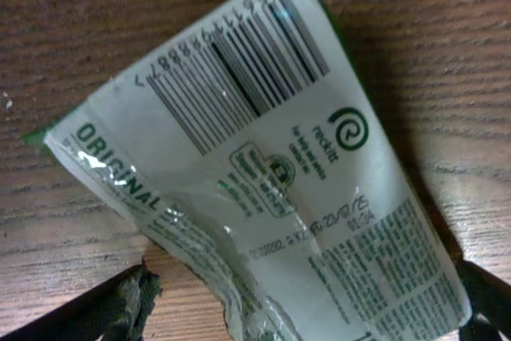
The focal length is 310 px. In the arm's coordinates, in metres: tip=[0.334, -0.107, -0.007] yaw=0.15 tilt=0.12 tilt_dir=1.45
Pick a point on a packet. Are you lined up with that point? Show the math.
Packet: at (224, 143)
Where the gripper would land: (289, 275)
Offset right in the picture ≈ -0.012 m
Offset up in the picture ≈ 0.050 m
Picture right, in the arm's axes = (cos(yaw), sin(yaw)) = (cos(0.15), sin(0.15)) = (0.989, 0.149)
Picture up, in the arm's axes = (-sin(yaw), cos(yaw)) = (-0.149, 0.989)
Move = offset right · picture right + offset up · picture up = -0.012 · (0.989, 0.149) + 0.050 · (-0.149, 0.989) = (-0.019, 0.048) m
Goal = tip + move = (0.334, -0.107) + (-0.019, 0.048) = (0.315, -0.059) m
Distance to move = √((-0.019)² + 0.048²) = 0.052 m
Lined up (within 0.02 m)? 0.052 ≥ 0.02, so no
